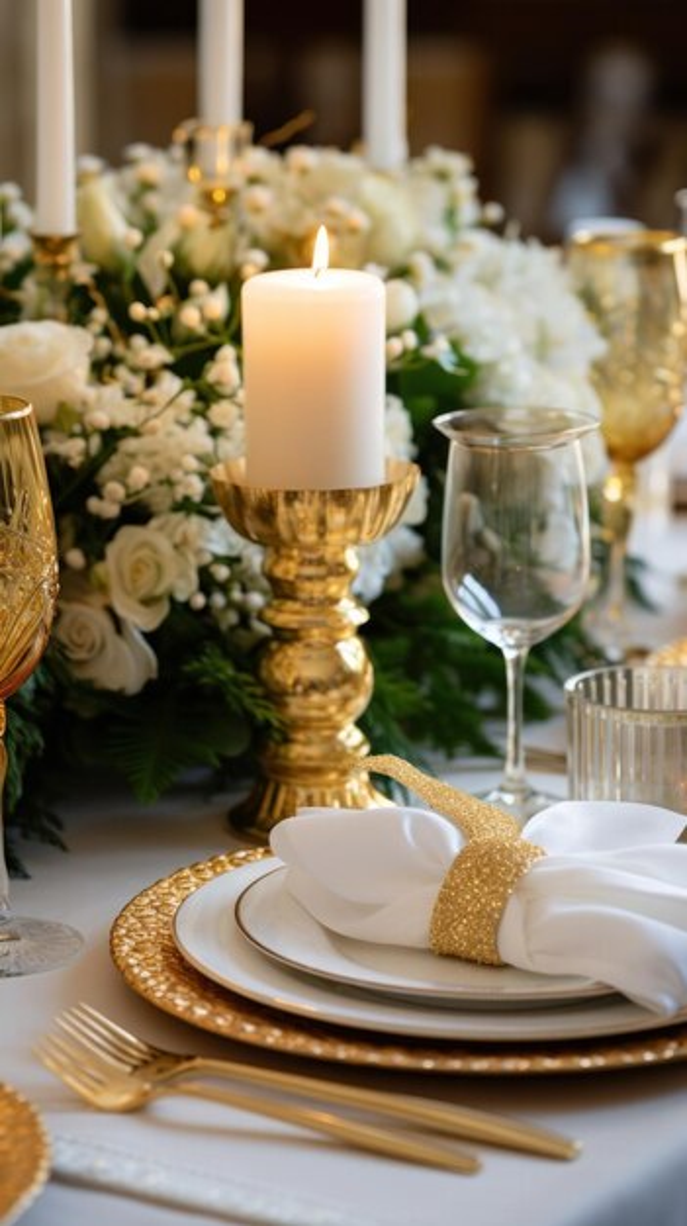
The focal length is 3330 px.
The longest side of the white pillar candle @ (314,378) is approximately 11 centimetres.
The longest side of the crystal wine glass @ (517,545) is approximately 19 centimetres.
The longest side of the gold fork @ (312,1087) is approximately 20 centimetres.
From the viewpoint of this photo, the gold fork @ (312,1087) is 126 centimetres away.
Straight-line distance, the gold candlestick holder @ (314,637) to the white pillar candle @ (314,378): 13 centimetres.
